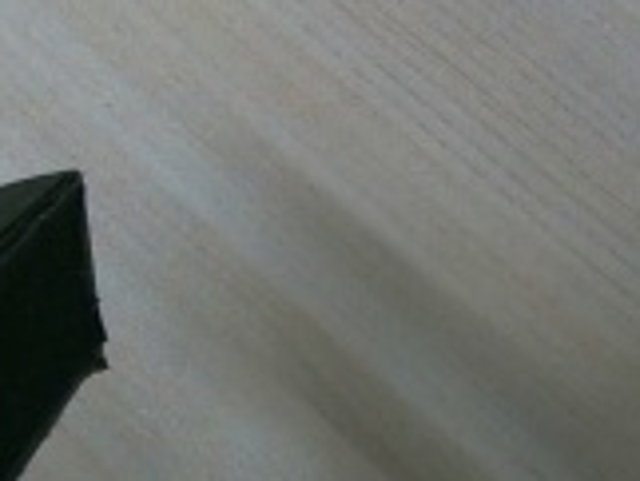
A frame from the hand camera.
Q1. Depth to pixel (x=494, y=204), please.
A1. 0.122 m

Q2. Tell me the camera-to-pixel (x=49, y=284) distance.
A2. 0.086 m

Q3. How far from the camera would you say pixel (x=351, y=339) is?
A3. 0.126 m

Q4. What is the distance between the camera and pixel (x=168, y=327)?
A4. 0.130 m

